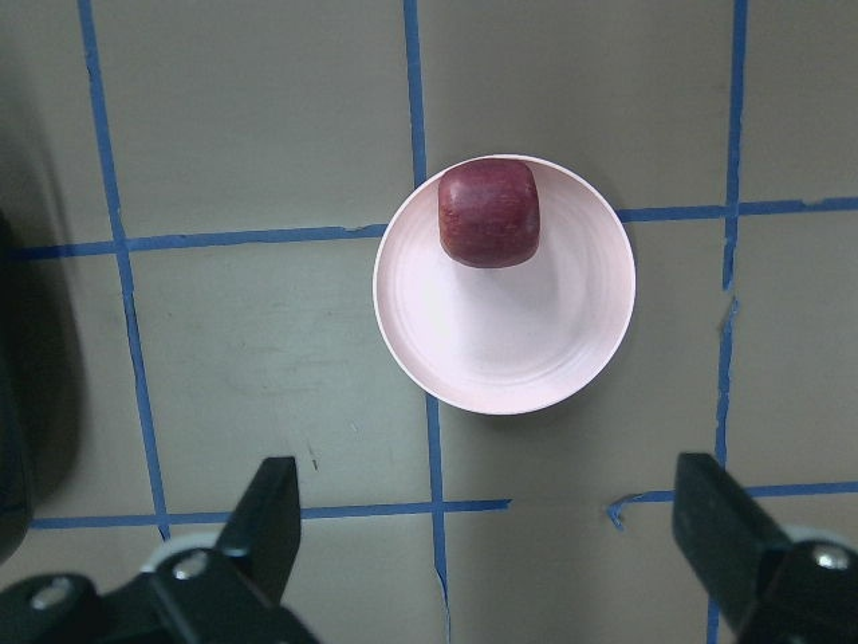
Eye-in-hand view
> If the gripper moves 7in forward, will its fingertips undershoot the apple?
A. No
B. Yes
B.
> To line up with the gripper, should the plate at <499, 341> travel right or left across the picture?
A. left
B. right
A.
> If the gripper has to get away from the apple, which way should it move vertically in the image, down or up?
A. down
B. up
A.
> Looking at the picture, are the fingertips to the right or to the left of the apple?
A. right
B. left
B.
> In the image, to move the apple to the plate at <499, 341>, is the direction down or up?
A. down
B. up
A.
